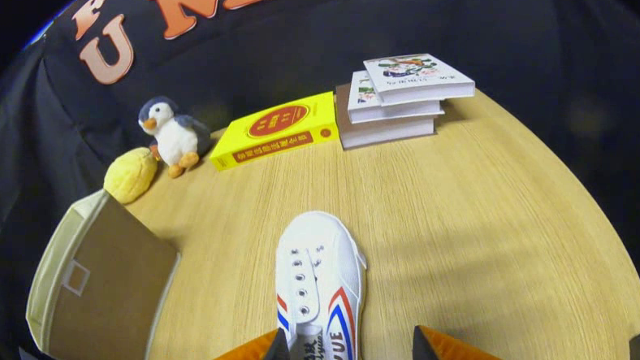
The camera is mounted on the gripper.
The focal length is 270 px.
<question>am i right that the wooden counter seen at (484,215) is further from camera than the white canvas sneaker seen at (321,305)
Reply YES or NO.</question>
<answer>YES</answer>
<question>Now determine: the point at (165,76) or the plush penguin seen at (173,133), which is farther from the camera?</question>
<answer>The point at (165,76)</answer>
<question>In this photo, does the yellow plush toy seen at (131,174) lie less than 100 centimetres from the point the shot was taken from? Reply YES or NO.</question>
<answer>YES</answer>
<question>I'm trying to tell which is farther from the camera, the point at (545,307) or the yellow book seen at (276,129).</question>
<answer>The yellow book seen at (276,129)</answer>
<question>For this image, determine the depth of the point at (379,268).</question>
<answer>24.6 centimetres</answer>
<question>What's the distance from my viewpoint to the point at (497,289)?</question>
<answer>18.4 centimetres</answer>
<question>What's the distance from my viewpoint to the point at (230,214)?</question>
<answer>39.8 centimetres</answer>
